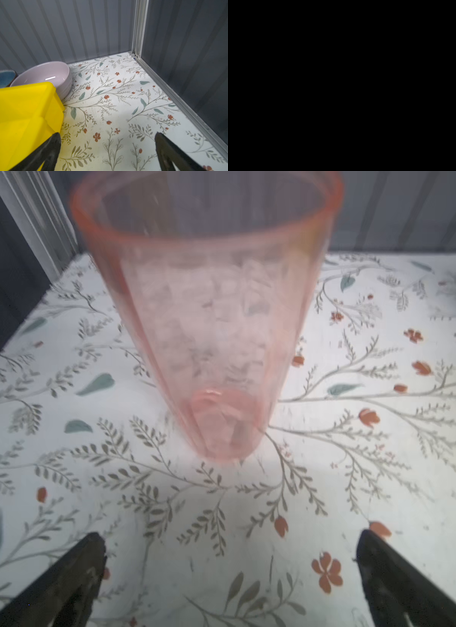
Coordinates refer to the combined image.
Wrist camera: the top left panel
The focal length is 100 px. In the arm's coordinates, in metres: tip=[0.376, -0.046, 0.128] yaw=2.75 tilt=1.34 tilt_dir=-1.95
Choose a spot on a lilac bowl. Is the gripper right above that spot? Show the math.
Lilac bowl: pixel (46, 75)
Spot straight below the gripper: (111, 167)
Error right in the image: about -0.221 m
Error up in the image: about 0.236 m
Image right, in the arm's axes = (cos(yaw), sin(yaw)) = (cos(2.75), sin(2.75)) = (-0.924, 0.382)
Image up, in the arm's axes = (-sin(yaw), cos(yaw)) = (-0.382, -0.924)
Move = error right * image right + error up * image up = -0.221 * (-0.924, 0.382) + 0.236 * (-0.382, -0.924) = (0.114, -0.302) m
Target = tip + move = (0.376, -0.046) + (0.114, -0.302) = (0.490, -0.348) m
Distance to move = sqrt(0.114^2 + (-0.302)^2) = 0.323 m
Lined up (within 0.02 m)? 0.323 >= 0.02, so no
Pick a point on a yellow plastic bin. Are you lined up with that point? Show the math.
Yellow plastic bin: pixel (13, 110)
Spot straight below the gripper: (111, 167)
Error right in the image: about -0.230 m
Error up in the image: about 0.099 m
Image right, in the arm's axes = (cos(yaw), sin(yaw)) = (cos(2.75), sin(2.75)) = (-0.924, 0.382)
Image up, in the arm's axes = (-sin(yaw), cos(yaw)) = (-0.382, -0.924)
Move = error right * image right + error up * image up = -0.230 * (-0.924, 0.382) + 0.099 * (-0.382, -0.924) = (0.175, -0.179) m
Target = tip + move = (0.376, -0.046) + (0.175, -0.179) = (0.551, -0.225) m
Distance to move = sqrt(0.175^2 + (-0.179)^2) = 0.250 m
Lined up (within 0.02 m)? 0.250 >= 0.02, so no
